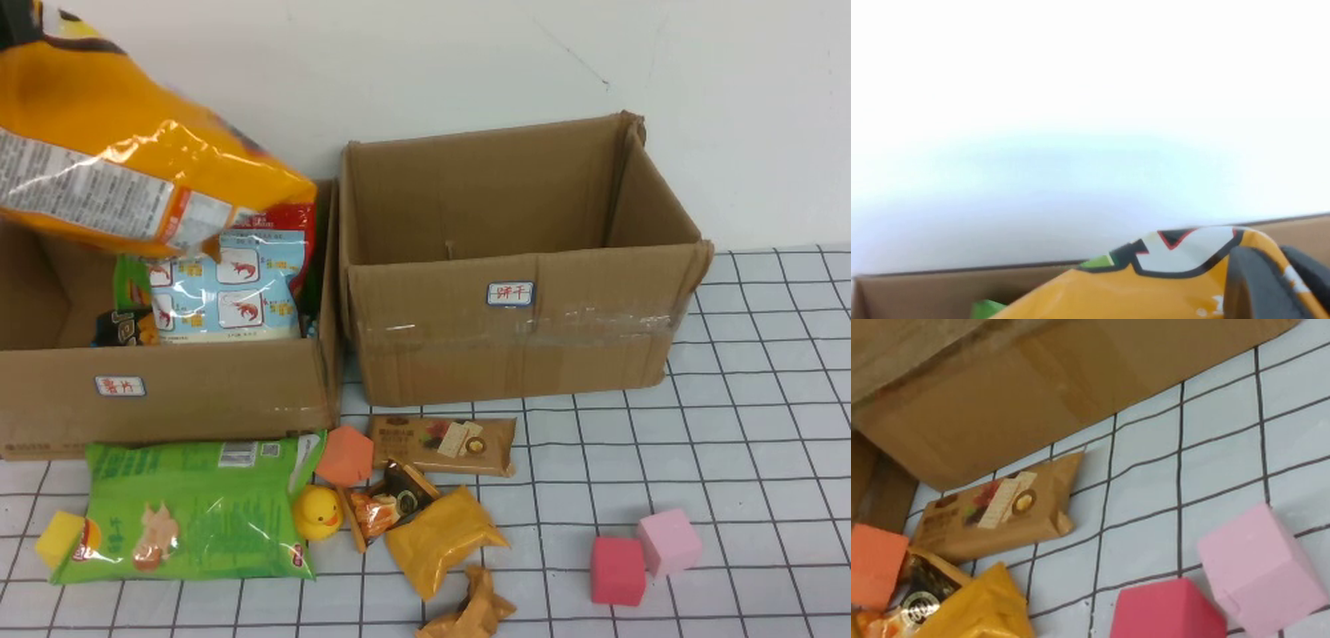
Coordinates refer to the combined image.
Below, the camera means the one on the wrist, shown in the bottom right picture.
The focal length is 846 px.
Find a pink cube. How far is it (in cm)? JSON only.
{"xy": [1259, 567], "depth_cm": 34.3}
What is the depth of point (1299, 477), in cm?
40.7
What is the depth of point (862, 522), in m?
0.557
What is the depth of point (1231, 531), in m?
0.365
